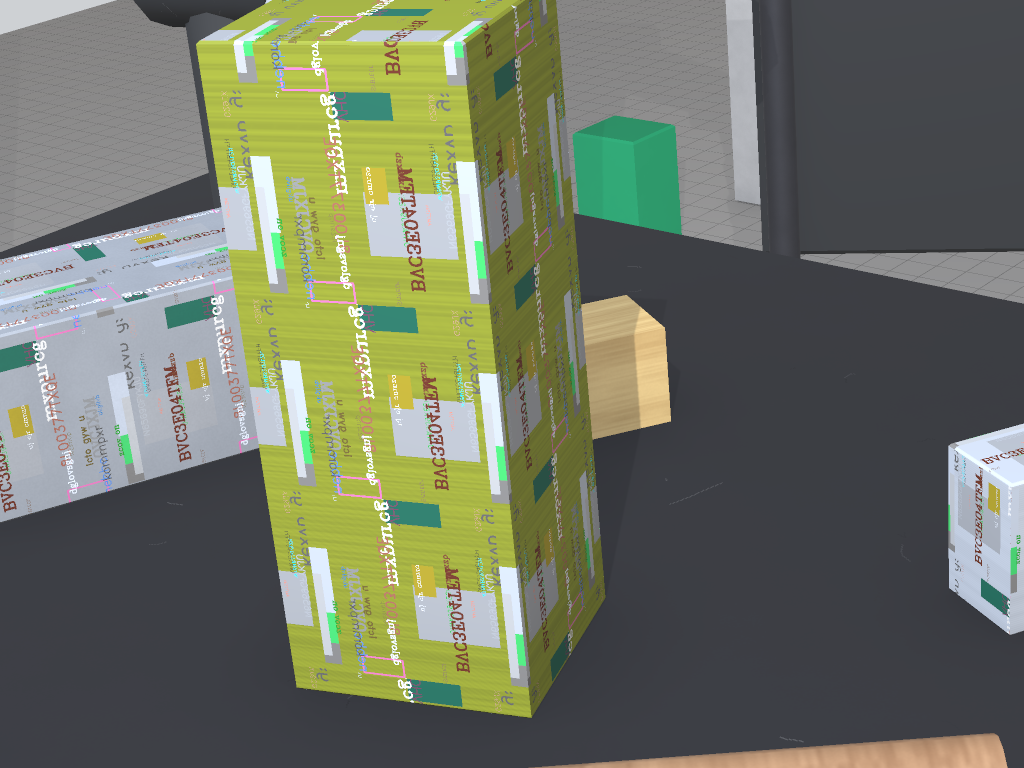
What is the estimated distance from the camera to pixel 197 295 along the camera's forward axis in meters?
0.719

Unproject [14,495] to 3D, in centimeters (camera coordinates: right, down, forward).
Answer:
(-17.5, 3.9, 71.2)

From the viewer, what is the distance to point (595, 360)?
721 mm

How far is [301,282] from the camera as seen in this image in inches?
21.12

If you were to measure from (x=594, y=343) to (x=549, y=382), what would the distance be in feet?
0.507

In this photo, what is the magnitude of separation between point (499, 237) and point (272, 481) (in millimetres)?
101

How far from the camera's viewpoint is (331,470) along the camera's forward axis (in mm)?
559

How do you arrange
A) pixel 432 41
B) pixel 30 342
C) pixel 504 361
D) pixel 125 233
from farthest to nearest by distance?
pixel 125 233, pixel 30 342, pixel 504 361, pixel 432 41

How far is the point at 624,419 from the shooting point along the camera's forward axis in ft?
2.409

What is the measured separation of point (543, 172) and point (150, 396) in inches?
9.04

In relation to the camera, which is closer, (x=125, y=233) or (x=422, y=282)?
(x=422, y=282)

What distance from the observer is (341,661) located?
586mm

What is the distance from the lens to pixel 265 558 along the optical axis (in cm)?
67.2

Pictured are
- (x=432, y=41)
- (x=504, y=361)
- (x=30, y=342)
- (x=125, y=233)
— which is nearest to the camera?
(x=432, y=41)

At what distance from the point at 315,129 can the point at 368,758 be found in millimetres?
174

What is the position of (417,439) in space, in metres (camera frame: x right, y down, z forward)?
(-0.025, 0.015, 0.544)

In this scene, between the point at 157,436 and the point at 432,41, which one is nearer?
the point at 432,41

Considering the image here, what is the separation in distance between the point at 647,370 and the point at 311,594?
0.195 m

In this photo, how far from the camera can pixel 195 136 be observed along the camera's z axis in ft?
14.445

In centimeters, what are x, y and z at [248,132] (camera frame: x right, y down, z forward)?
(-6.8, -6.5, 52.3)

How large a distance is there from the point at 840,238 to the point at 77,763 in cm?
133.3

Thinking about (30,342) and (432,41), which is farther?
(30,342)

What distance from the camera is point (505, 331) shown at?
1.743ft
